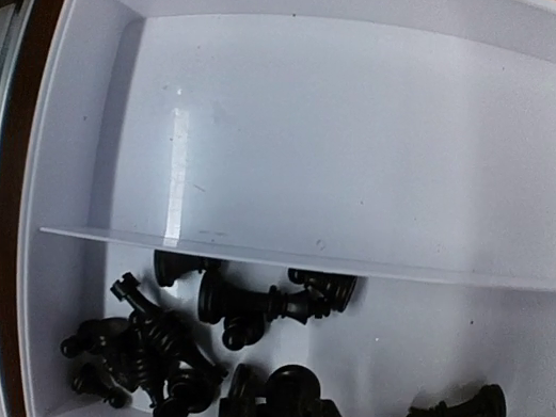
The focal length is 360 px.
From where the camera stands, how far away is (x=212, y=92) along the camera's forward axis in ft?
0.462

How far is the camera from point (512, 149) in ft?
0.413

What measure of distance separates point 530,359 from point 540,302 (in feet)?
0.084

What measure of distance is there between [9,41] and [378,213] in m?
0.229

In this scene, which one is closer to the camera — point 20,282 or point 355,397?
point 20,282

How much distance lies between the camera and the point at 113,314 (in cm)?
14.1

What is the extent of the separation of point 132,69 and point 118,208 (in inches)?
2.45

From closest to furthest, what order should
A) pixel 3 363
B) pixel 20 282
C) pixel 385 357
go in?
1. pixel 20 282
2. pixel 385 357
3. pixel 3 363

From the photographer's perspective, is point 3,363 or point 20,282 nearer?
point 20,282

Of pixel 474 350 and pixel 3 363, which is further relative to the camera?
pixel 3 363

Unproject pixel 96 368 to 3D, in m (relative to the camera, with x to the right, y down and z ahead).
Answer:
(-0.081, 0.071, 0.137)

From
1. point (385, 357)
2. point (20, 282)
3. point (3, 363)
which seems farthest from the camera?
point (3, 363)

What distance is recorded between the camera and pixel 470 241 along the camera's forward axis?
4.98 inches

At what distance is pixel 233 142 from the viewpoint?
139 mm

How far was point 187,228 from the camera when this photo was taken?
13.9 centimetres

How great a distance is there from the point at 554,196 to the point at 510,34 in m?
0.070

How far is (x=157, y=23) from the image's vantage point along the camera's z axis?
146mm

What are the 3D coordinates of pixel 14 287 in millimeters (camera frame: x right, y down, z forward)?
(-139, 40, 153)

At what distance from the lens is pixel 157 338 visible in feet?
0.404

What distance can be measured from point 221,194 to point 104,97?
0.072 m

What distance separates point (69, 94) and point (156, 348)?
104mm

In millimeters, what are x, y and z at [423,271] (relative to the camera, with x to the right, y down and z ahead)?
(54, 23, 126)

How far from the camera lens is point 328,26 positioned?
5.39 inches
